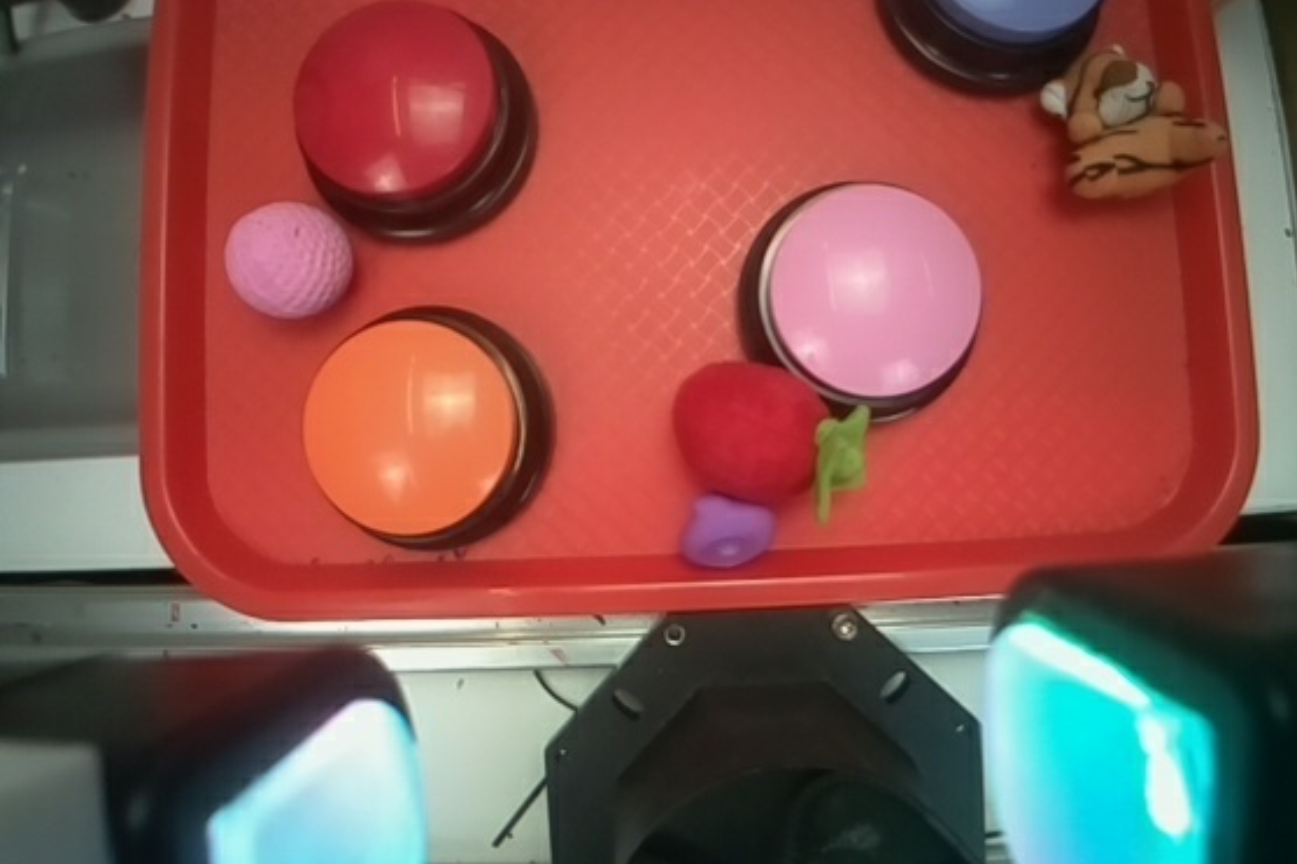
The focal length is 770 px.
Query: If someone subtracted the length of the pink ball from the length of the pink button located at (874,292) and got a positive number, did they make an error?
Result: no
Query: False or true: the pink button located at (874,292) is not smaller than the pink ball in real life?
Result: true
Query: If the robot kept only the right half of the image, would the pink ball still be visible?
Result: no
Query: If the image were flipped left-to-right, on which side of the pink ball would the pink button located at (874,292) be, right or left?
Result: left
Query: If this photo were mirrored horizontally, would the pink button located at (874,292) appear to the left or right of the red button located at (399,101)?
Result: left
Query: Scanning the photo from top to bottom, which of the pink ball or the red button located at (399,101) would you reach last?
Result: the pink ball
